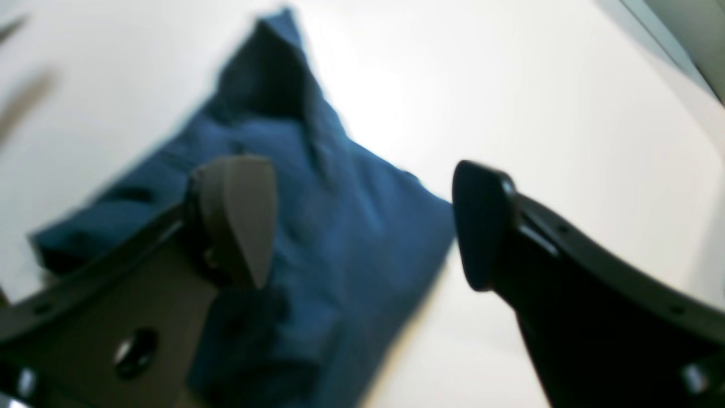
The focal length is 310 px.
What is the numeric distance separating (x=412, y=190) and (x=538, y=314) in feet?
0.595

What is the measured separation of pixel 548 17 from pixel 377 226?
361 millimetres

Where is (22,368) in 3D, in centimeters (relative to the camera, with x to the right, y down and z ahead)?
(-4.7, 2.3, 4.1)

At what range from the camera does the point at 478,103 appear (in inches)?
12.22

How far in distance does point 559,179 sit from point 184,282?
34.1 centimetres

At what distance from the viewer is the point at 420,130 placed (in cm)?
28.3

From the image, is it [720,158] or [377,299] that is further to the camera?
[720,158]

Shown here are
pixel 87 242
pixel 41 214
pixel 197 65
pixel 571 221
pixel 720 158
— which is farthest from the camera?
pixel 720 158

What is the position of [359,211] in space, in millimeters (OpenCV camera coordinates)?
(-3, 5, 227)

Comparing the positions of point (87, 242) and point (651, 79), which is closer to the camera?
point (87, 242)

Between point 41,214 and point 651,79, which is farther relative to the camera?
point 651,79

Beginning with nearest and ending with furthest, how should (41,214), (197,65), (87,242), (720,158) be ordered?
(87,242)
(41,214)
(197,65)
(720,158)

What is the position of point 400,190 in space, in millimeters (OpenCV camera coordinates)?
(29, -11, 243)

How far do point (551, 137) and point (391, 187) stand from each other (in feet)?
0.665

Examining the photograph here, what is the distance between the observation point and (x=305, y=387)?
189 mm

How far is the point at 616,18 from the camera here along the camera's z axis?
0.420 metres

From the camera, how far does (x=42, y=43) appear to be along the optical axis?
8.53 inches

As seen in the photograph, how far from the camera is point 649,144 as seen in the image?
0.365m

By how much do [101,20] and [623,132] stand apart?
520 mm

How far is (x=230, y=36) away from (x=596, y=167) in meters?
0.381

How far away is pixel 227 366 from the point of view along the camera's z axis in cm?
18.2

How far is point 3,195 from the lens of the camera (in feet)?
0.615

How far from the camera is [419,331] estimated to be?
0.766ft
